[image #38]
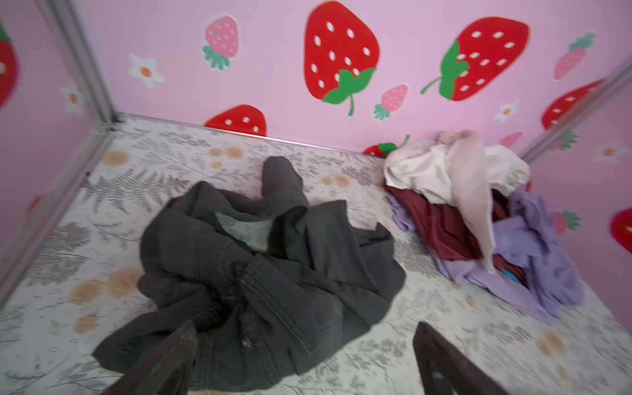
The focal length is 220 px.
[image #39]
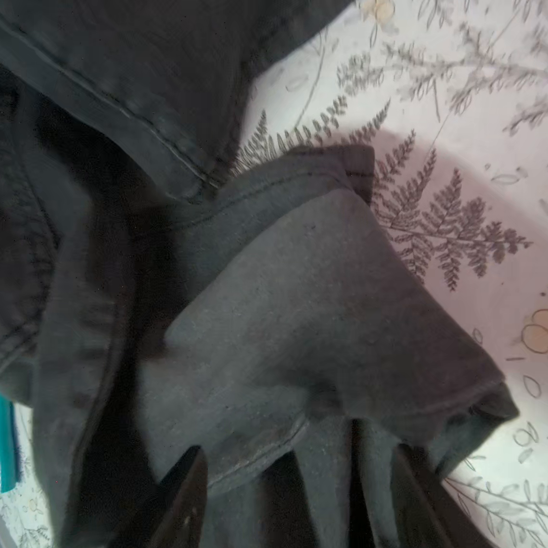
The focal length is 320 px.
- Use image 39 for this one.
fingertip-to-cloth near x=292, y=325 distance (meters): 0.040
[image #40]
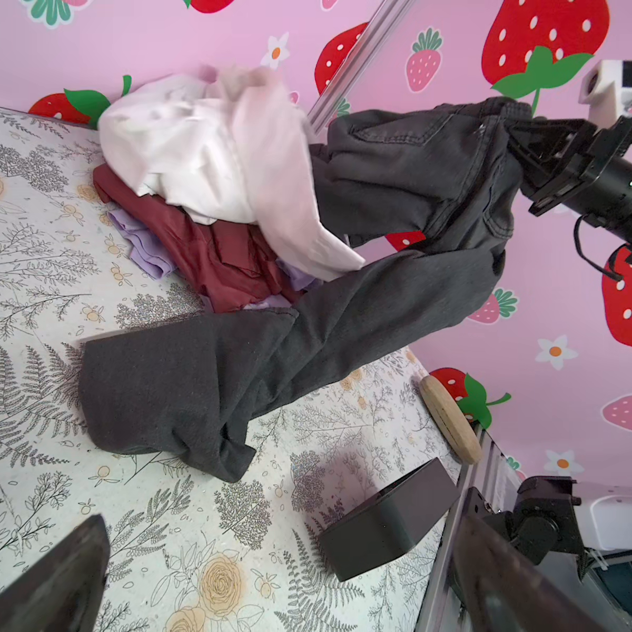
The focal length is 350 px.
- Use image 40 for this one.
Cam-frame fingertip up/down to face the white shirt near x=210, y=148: up
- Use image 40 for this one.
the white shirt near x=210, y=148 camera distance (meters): 0.403
